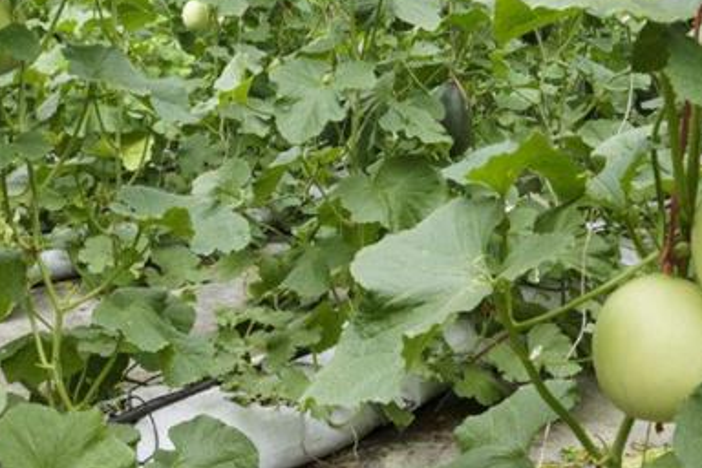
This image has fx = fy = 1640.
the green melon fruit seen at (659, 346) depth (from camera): 1.55 m
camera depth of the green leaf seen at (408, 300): 1.71 m
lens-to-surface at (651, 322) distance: 1.56 m
